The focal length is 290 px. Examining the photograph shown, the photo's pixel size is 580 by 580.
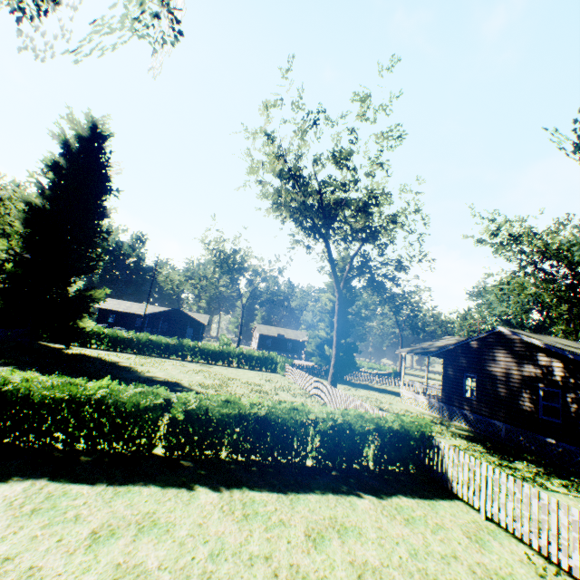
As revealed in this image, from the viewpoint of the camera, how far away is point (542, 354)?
15805 mm

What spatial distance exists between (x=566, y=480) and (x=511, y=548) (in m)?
8.26

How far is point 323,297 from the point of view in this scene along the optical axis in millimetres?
36594

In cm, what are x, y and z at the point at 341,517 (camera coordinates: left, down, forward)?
(-120, 534, 680)

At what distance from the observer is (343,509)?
7.17 meters

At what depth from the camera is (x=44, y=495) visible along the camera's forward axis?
5.94 m

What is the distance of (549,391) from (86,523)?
31571mm

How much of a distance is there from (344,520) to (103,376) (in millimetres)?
16285

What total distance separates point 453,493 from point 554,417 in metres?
21.8

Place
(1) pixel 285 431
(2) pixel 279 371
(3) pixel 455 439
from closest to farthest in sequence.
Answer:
1. (1) pixel 285 431
2. (3) pixel 455 439
3. (2) pixel 279 371

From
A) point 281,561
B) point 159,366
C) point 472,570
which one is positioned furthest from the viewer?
point 159,366

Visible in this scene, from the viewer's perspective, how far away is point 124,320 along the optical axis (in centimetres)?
5797

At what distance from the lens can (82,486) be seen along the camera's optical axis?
21.1ft

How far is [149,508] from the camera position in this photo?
604 cm

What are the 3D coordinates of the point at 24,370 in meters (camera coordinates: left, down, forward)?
(14.67, 4.44, 16.05)

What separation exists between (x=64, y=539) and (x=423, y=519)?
771cm

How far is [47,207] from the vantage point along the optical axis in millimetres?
22797

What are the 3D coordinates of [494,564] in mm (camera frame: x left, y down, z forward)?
(-4245, 5694, 6023)

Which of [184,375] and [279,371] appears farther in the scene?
[279,371]

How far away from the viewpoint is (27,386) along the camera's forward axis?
295 inches

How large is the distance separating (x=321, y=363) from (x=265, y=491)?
28779mm

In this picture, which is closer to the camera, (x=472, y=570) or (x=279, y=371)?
(x=472, y=570)

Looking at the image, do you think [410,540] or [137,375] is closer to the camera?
[410,540]
